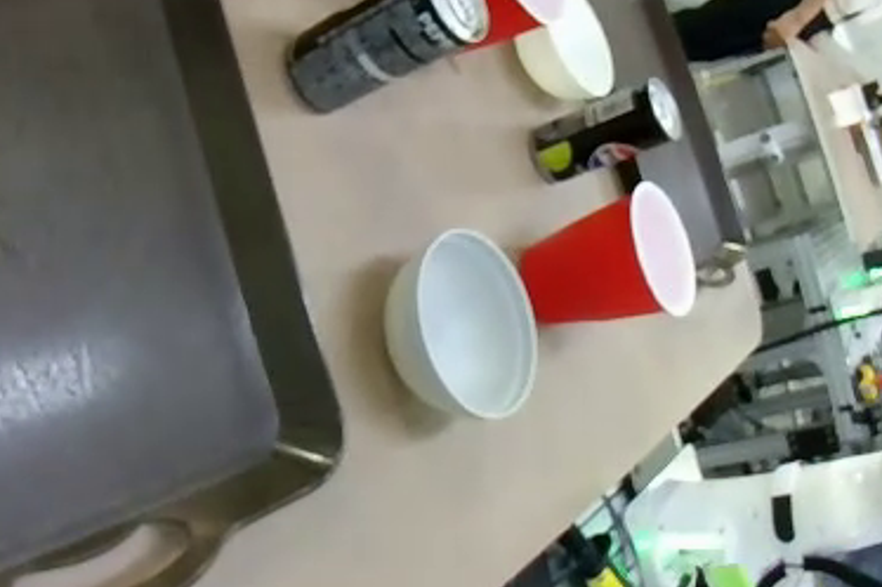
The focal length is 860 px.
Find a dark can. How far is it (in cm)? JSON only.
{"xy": [628, 123], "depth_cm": 62.9}
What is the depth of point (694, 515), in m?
1.011
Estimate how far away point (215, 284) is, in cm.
41.5
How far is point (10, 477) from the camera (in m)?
0.308
